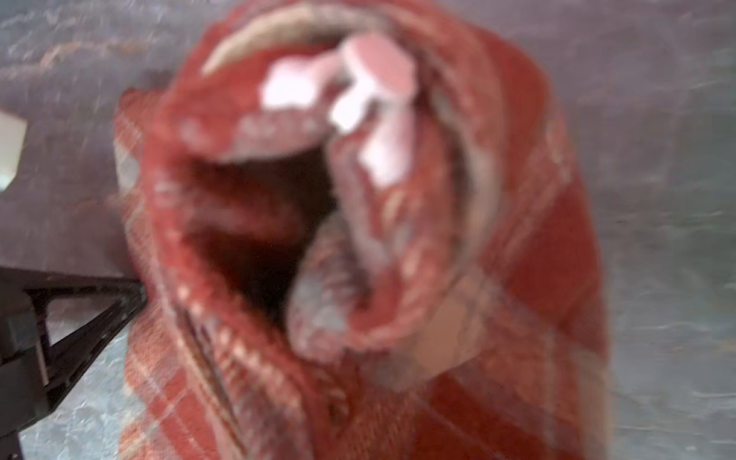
the spot at [643, 242] observed depth: 25.3cm
the spot at [141, 337] camera range: 22.1cm
camera-to-spot at [700, 63] distance: 26.6cm
estimated depth of the spot at [117, 148]: 23.4cm
estimated depth of the spot at [58, 162]: 24.0cm
the spot at [135, 60] depth (from camera): 25.1cm
the spot at [93, 154] camera depth: 24.2cm
